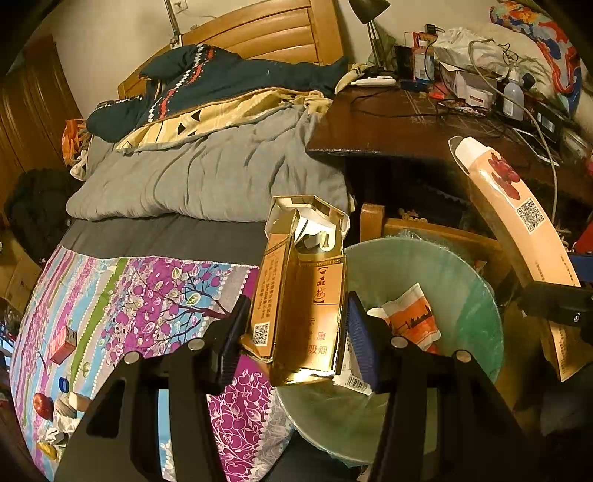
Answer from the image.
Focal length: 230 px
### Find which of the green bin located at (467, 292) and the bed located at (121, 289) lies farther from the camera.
The bed.

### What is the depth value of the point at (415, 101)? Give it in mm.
445 millimetres.

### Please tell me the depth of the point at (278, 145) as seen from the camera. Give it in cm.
37.4 centimetres.

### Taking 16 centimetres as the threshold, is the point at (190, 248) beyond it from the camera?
Yes.

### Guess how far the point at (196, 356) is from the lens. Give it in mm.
67 millimetres.

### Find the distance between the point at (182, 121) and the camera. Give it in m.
0.578 metres.

